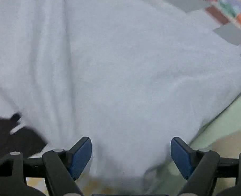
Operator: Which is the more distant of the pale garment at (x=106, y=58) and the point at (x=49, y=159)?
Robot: The pale garment at (x=106, y=58)
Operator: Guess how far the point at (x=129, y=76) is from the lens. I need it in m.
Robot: 0.271 m
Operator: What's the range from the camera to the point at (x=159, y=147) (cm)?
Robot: 21.9 cm
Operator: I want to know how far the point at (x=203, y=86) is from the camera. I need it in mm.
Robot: 281 mm
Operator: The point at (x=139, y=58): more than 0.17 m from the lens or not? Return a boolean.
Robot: True
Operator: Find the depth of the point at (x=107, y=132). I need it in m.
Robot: 0.222 m
